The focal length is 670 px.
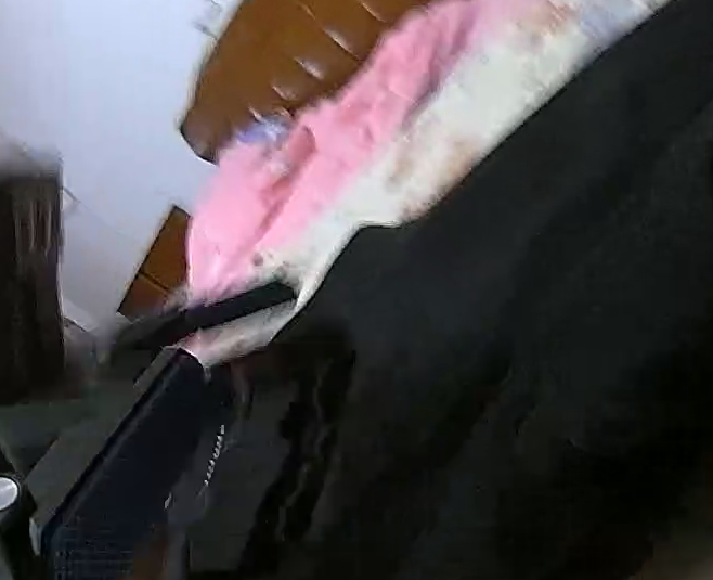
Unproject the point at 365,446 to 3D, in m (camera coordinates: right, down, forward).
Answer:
(0.003, 0.073, 0.309)

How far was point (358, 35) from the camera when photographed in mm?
1989

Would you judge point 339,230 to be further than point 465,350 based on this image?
Yes

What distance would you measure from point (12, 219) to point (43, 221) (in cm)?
2.6

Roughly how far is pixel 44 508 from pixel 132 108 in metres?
3.09

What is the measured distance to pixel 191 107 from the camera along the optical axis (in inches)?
104.59

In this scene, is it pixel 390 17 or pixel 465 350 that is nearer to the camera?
pixel 465 350

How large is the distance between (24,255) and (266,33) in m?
2.19

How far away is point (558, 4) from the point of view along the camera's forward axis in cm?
48.3

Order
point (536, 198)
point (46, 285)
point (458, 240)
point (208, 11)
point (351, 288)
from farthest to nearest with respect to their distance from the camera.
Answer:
1. point (208, 11)
2. point (351, 288)
3. point (458, 240)
4. point (536, 198)
5. point (46, 285)

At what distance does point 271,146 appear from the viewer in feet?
6.96

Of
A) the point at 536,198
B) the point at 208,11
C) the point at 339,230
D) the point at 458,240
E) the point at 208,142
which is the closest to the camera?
the point at 536,198

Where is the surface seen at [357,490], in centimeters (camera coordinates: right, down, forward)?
(-0.2, 9.0, 29.2)

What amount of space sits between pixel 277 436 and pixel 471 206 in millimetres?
165

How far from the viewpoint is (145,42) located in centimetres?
256.0

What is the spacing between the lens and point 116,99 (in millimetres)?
2884

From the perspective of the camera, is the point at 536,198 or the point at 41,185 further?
the point at 536,198

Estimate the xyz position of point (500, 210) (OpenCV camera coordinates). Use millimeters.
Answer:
(64, -35, 292)

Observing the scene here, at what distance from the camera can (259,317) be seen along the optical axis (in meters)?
0.32

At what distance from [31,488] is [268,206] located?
1.67 meters

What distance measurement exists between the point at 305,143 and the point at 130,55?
49.62 inches

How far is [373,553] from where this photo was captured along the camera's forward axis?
0.25 metres

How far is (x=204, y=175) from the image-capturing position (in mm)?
3011
